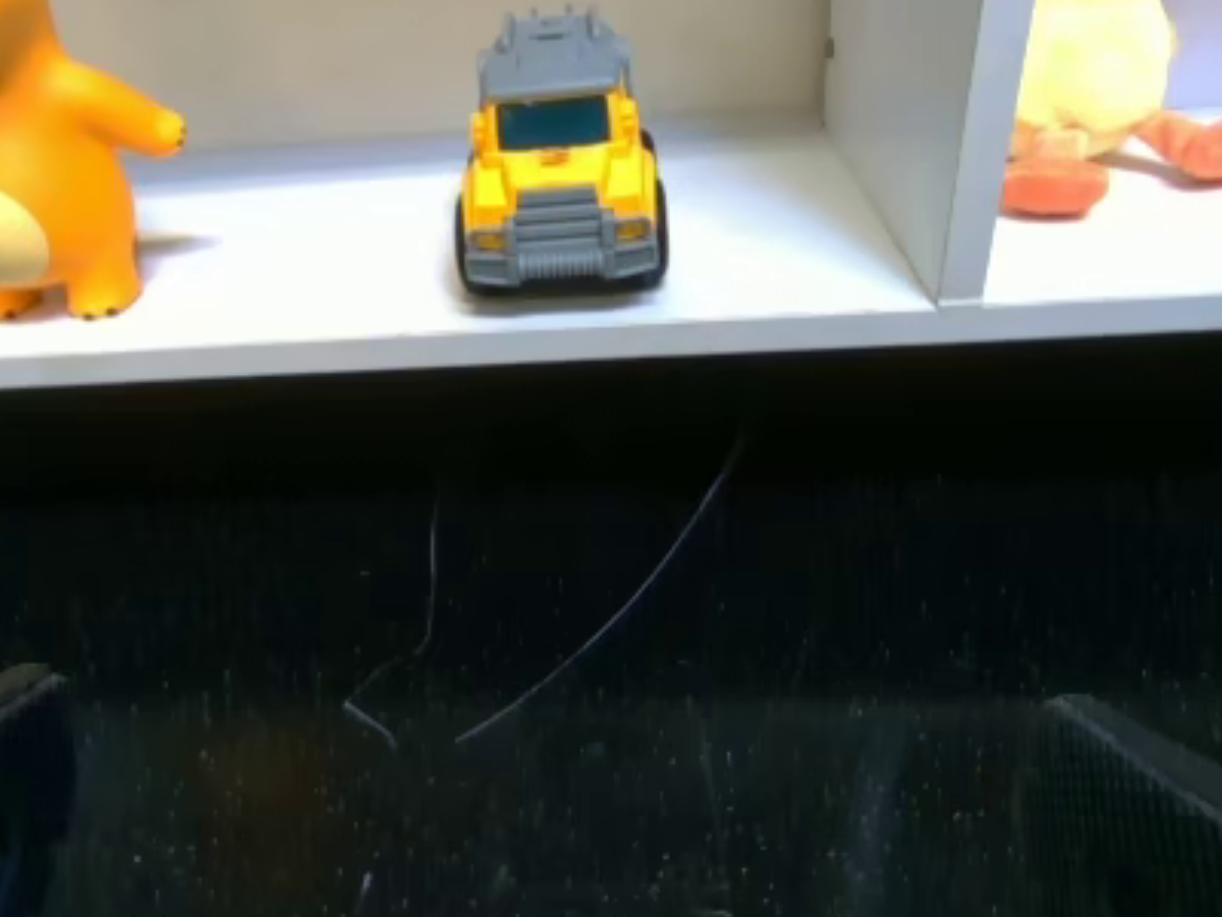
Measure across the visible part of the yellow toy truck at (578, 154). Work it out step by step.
Real span ≈ 5.3 cm
Opposite edges: (471, 154), (655, 154)
Apparent span = 655 − 471 = 184 px
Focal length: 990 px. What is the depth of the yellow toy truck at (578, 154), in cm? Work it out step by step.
Distance from the camera = focal length × real span ÷ apparent span = 990 × 5.3 ÷ 184 = 28.5 cm
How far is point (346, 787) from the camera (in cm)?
27.6
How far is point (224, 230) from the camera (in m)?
0.389
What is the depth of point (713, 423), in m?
0.405
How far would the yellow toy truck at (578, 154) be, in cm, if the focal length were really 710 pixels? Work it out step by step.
Distance from the camera = focal length × real span ÷ apparent span = 710 × 5.3 ÷ 184 = 20.5 cm
